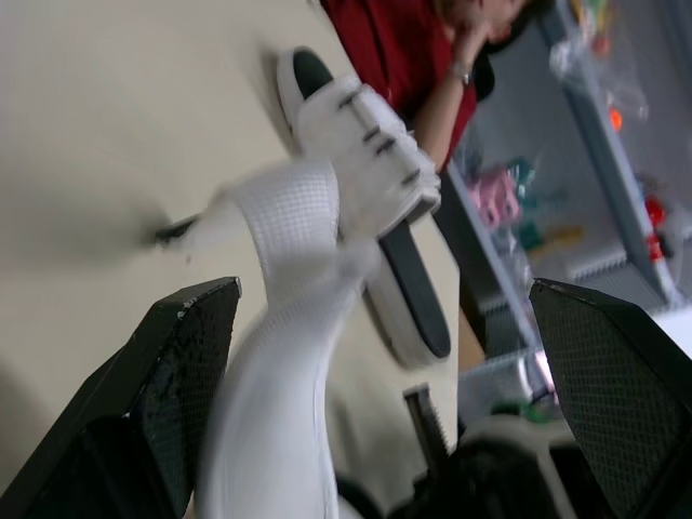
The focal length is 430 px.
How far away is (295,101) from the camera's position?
0.291 meters

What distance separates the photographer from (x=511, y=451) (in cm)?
17.6

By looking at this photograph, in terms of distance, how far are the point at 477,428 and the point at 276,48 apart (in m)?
0.303

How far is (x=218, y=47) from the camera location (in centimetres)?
25.4

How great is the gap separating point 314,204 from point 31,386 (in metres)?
0.082

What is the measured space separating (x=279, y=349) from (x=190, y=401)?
0.70 inches

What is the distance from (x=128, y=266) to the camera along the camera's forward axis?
0.460ft

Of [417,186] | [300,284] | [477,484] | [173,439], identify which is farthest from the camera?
[417,186]

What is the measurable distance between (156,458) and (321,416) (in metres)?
0.032

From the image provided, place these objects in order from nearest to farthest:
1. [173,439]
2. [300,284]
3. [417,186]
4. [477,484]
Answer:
[173,439] → [300,284] → [477,484] → [417,186]

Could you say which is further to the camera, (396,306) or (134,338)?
(396,306)

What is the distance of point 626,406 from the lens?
6.6 cm

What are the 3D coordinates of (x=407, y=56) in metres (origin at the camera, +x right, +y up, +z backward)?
(0.125, 0.420, -0.875)

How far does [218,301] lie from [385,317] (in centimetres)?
23.7

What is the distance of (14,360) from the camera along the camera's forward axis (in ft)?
0.332

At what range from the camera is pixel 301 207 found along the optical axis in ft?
0.336

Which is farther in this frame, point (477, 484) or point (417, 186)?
point (417, 186)

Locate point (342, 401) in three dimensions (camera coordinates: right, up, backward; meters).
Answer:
(-0.003, -0.077, -0.230)

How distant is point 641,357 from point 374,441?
20.4cm

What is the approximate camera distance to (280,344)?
0.081 m

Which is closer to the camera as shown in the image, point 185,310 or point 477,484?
point 185,310

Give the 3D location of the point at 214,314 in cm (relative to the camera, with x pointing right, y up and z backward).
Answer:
(-2.6, -1.1, -8.2)

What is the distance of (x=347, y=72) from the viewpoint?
0.503m
